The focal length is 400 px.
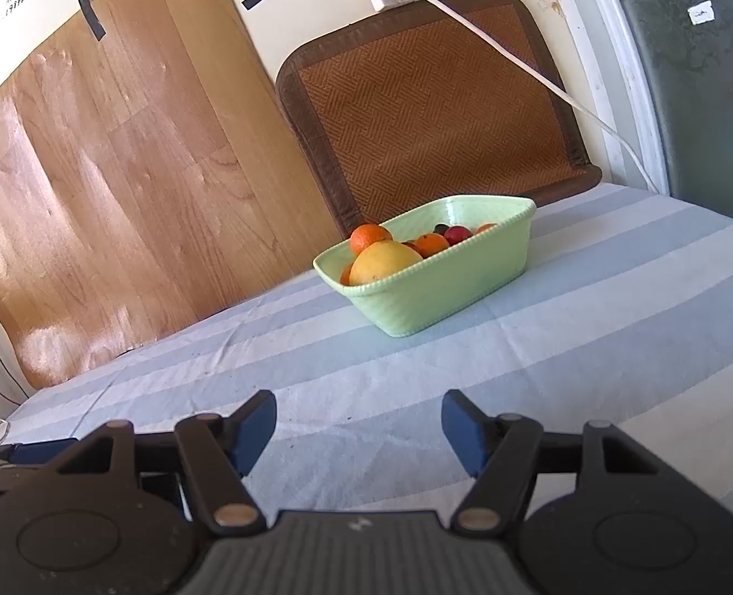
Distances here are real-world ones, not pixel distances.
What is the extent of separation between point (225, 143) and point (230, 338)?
278 mm

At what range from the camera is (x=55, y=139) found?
50.0 centimetres

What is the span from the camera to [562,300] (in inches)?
10.34

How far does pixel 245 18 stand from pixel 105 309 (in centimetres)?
53.5

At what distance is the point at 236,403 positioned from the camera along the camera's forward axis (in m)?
0.31

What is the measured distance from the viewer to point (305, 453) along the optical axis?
0.748 ft

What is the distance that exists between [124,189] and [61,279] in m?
0.23

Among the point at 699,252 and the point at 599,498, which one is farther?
the point at 699,252

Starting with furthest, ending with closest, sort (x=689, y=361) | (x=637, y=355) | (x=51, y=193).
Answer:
1. (x=51, y=193)
2. (x=637, y=355)
3. (x=689, y=361)

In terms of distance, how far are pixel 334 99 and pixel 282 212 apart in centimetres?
17.8

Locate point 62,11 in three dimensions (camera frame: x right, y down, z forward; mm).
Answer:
(-504, -483, 409)

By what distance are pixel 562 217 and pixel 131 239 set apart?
0.62 m

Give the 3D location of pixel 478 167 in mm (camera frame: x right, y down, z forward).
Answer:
(158, -182, 540)

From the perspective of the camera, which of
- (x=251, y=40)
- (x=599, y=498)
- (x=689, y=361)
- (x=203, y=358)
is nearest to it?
(x=599, y=498)

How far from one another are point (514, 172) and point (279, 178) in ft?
1.10

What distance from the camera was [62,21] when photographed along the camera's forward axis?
1.366ft

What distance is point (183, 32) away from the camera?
0.46m

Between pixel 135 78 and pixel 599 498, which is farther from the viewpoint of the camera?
pixel 135 78

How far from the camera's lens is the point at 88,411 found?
0.42 metres

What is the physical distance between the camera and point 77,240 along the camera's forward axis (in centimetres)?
57.5

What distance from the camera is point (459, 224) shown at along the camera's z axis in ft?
1.39

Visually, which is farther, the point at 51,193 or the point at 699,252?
the point at 51,193

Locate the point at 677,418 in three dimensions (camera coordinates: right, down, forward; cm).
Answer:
(14.2, 5.5, 14.1)
